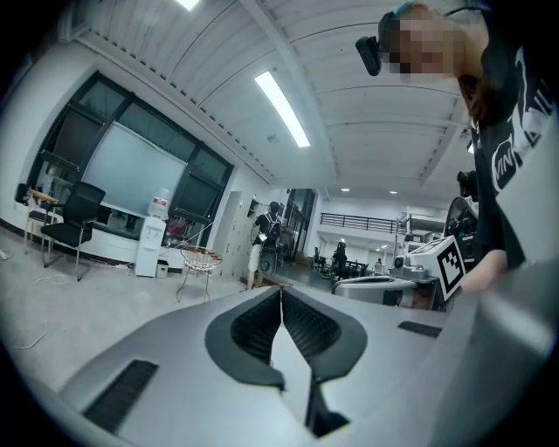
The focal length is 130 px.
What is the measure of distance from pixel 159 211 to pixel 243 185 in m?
1.928

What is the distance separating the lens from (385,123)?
1284 mm

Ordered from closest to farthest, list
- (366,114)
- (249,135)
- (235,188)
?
(366,114), (249,135), (235,188)

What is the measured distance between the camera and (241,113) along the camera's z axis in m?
1.818

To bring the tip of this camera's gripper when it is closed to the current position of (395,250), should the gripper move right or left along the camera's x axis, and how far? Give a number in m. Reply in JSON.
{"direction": "right", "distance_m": 2.129}

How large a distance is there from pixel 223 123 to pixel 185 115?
2.352 feet

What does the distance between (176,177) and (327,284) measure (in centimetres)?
419.6

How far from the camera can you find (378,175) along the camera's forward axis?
7.804 ft

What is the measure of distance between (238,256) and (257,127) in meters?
2.529

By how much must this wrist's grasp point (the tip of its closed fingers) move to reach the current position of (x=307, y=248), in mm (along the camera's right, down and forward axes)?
(1422, 1235, 6437)

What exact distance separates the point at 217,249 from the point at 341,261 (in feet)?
9.341

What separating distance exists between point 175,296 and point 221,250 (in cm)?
116.5

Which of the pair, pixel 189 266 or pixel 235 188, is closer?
pixel 189 266

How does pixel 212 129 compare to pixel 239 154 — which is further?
pixel 239 154

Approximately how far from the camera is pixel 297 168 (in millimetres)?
3127

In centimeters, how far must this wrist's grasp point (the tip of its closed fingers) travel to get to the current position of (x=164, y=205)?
220.3

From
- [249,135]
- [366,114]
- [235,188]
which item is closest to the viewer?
[366,114]

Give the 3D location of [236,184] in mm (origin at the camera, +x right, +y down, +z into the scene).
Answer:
(-996, -885, 2883)

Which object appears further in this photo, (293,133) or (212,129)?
(212,129)

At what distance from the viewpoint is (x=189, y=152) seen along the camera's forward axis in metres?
2.177

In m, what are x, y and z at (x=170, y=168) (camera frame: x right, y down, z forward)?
(-2.008, -1.018, 1.923)

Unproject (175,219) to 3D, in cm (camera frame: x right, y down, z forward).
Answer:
(-198.3, -6.7, 212.3)

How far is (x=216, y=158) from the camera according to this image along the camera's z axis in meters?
2.670

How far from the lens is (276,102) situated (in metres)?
1.213

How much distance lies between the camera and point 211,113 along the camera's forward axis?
72.86 inches

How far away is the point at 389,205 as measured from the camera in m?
6.125

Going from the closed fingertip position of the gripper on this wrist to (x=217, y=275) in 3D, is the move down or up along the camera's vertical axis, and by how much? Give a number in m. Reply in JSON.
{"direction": "down", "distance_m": 0.920}
